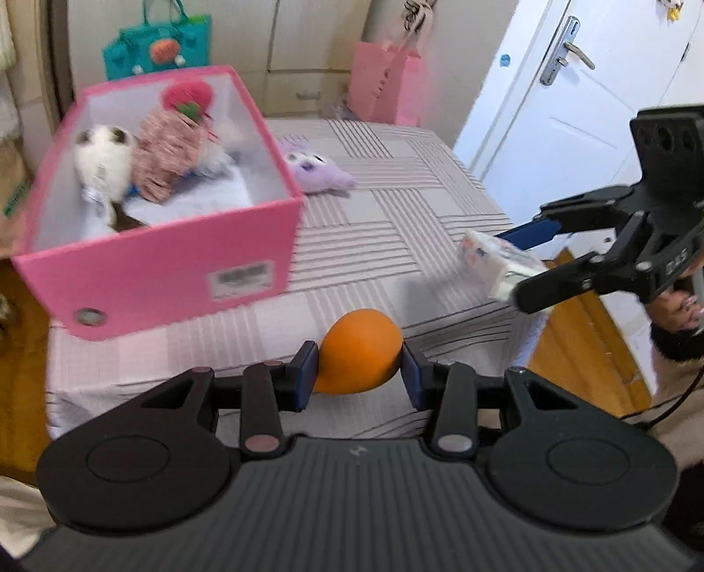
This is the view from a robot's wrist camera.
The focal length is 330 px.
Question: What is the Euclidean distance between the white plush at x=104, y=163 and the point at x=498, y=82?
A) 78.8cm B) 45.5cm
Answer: A

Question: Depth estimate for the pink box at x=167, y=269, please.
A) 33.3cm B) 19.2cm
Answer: B

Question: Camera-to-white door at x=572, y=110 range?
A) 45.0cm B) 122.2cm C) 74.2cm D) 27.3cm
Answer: C

